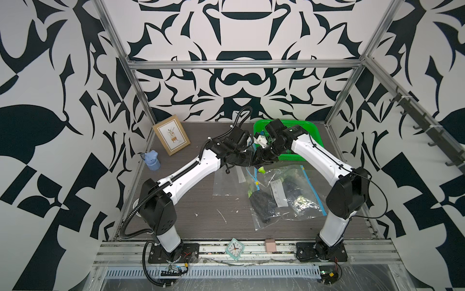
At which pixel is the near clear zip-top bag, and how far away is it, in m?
(284, 193), 0.846 m
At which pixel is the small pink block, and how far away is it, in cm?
(270, 245), 76.2 cm
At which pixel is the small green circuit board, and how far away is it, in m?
(178, 269), 0.719 m
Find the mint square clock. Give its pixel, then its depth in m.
(234, 249), 0.745 m
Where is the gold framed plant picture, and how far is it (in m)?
(170, 132), 1.035 m
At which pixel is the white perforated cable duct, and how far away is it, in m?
(143, 273), 0.701 m
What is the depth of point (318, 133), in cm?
105.5
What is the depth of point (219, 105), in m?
1.167
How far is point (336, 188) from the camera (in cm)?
47.8
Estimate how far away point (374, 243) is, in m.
0.796
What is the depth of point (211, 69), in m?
0.984
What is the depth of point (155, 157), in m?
0.835
